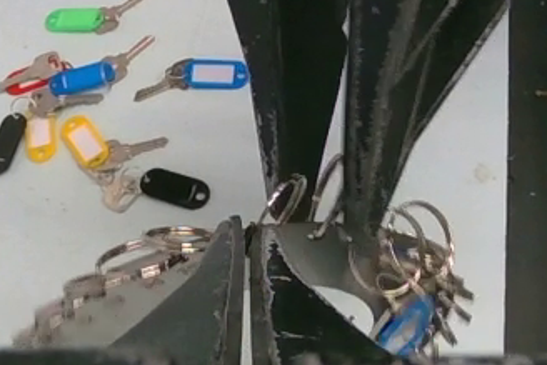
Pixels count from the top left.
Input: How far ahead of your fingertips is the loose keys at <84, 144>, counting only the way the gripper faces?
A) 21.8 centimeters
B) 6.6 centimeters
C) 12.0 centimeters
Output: A
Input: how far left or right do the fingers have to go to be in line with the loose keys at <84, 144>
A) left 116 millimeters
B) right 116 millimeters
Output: A
